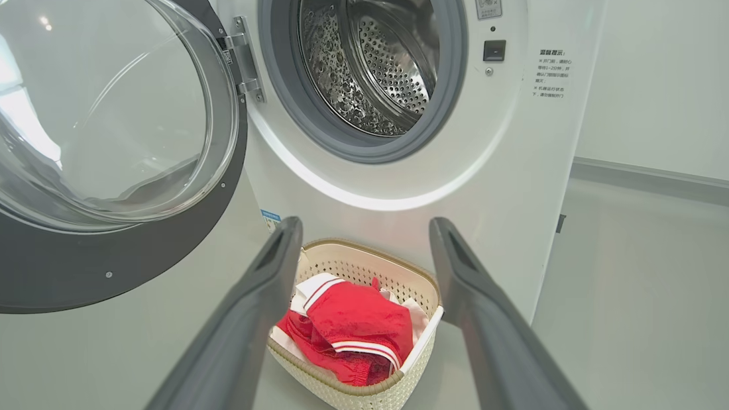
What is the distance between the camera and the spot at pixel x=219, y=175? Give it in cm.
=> 50.3 centimeters
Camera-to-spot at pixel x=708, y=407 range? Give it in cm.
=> 43.9 centimeters
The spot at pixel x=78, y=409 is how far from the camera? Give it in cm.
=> 51.4 centimeters
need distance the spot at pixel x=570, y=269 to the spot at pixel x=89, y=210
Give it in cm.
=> 84.3 centimeters
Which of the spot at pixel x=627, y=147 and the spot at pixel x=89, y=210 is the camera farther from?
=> the spot at pixel x=627, y=147
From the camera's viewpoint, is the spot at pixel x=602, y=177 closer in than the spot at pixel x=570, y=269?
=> no
